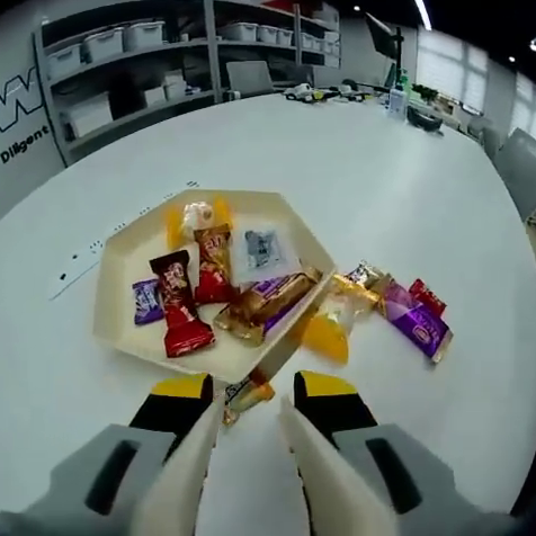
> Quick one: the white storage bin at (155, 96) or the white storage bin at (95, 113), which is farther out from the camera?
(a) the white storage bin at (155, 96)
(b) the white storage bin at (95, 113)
a
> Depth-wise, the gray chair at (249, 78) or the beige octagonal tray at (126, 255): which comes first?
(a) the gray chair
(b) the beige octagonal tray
b
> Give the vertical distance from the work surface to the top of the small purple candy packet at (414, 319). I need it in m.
0.016 metres.
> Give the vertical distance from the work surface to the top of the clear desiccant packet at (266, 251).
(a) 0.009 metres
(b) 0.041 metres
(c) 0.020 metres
c
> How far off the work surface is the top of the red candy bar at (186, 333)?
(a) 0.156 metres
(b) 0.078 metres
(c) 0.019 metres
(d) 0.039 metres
c
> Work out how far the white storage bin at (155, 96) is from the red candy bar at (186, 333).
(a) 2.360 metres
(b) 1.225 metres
a
